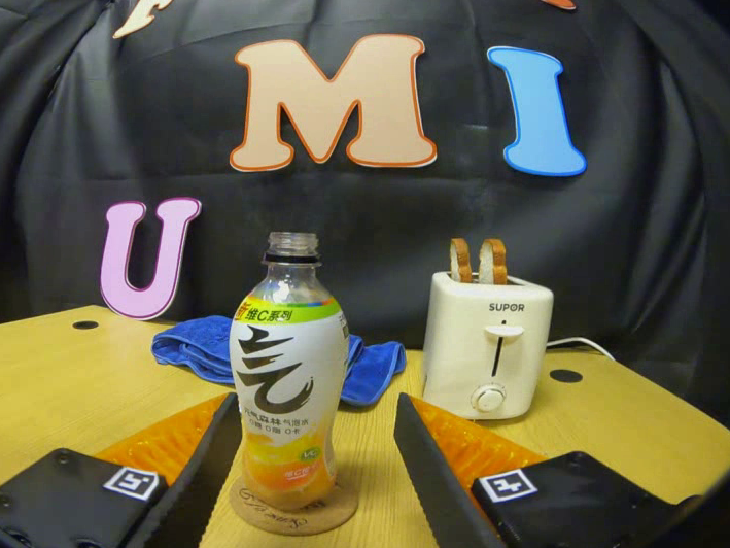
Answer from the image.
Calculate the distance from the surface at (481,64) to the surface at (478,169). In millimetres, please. 257mm
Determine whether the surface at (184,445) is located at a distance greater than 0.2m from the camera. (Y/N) N
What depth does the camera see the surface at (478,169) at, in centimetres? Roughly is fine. 55cm
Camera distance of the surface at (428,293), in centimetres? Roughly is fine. 59cm
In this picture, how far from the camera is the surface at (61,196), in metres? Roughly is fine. 0.58m
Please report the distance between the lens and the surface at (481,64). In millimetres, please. 498mm
